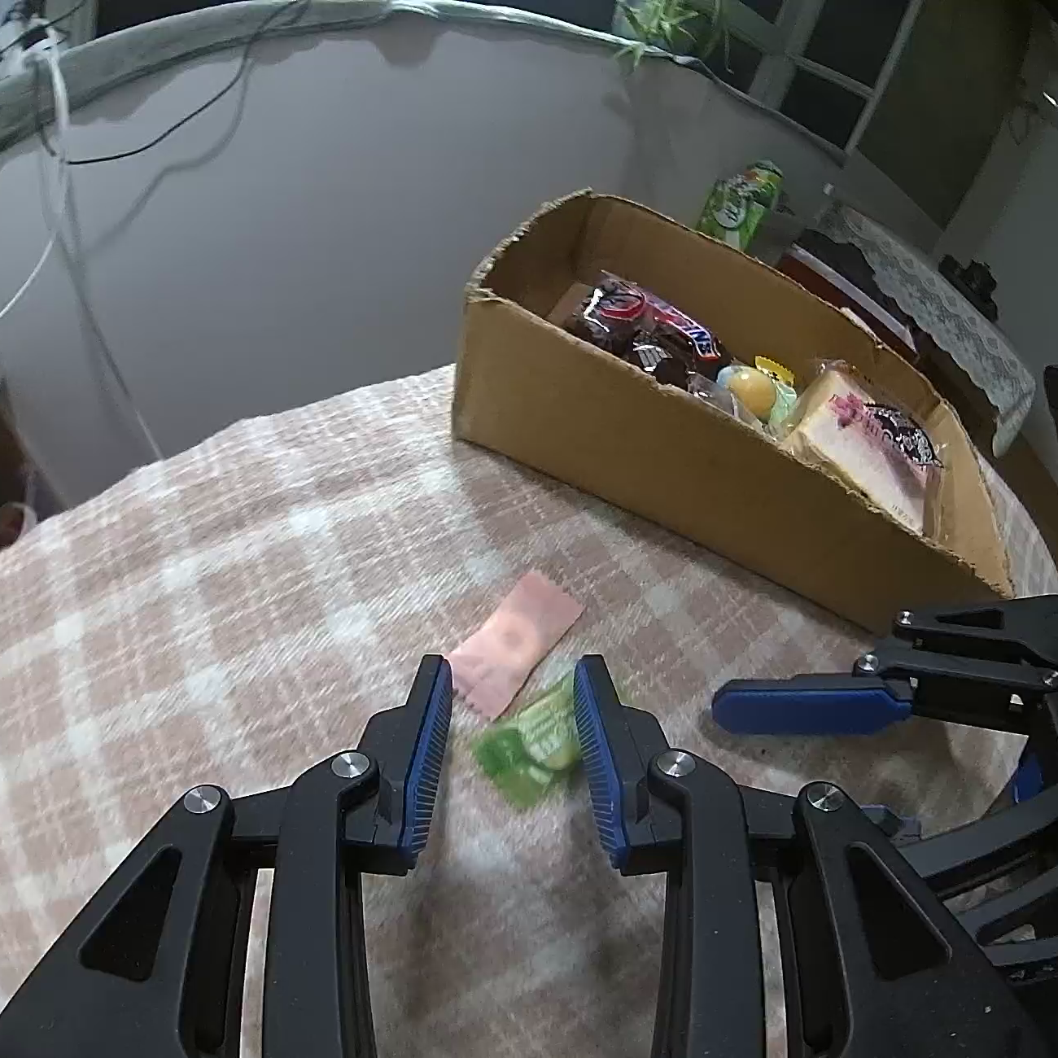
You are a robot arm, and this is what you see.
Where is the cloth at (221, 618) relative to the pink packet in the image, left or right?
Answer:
left
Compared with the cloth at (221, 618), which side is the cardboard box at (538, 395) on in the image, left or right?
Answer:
right
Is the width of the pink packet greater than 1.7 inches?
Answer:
no
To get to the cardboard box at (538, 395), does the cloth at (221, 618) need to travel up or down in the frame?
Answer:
up
